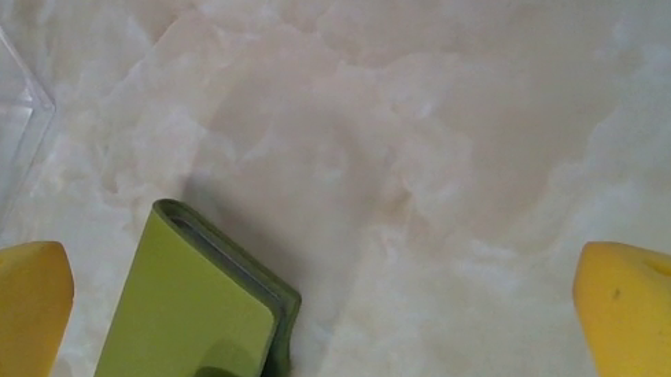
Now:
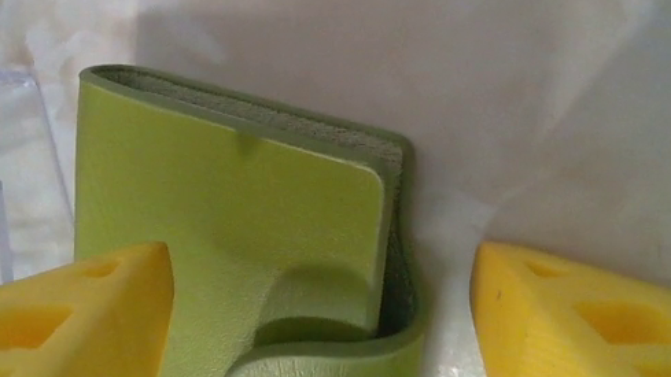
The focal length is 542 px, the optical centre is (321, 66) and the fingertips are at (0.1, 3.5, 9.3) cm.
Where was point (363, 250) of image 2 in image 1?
[258, 344]
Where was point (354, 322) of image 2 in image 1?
out of view
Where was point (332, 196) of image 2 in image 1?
[251, 313]
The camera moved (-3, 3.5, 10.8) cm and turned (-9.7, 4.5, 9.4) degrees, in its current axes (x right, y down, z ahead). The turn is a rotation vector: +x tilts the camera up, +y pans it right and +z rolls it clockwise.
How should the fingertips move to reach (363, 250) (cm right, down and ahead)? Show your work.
In image 1: (258, 344)
Lens distortion: small
With the camera's turn undone = (258, 344) rotated by (9.7, -4.5, -9.4) degrees = (257, 248)
Shift in x = 257 - 363 = -106 px
Pixels from centre = 257 - 321 = -64 px
Depth = (focal length · move right - pixels from centre · move ahead) / shift = (542 · (-3) - (-64) · 10.8) / (-106) = (-1626 - (-691.2)) / (-106) = -934.8 / (-106) = 8.8 cm
Right of the camera = (x - centre x) · depth / focal length = (363 - 321) · 8.8 / 542 = 0.7 cm
Down from the camera = (y - centre y) · depth / focal length = (250 - 66) · 8.8 / 542 = 3.0 cm
Offset = (right, down, depth) - fingertips = (0.7, 3.0, 8.8) - (0.1, 3.5, 9.3) = (0.6, -0.5, -0.5) cm
Would the fingertips close on that exact spot? yes
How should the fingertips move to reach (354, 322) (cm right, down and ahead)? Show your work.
In image 1: out of view, so can't triangulate
Depth by eye ≈ 8.8 cm
Right of the camera = (x - centre x) · depth / focal length = (354 - 321) · 8.8 / 542 = 0.5 cm
Down from the camera = (y - centre y) · depth / focal length = (322 - 66) · 8.8 / 542 = 4.2 cm
Offset = (right, down, depth) - fingertips = (0.5, 4.2, 8.8) - (0.1, 3.5, 9.3) = (0.4, 0.7, -0.5) cm
Would the fingertips close on that exact spot? yes
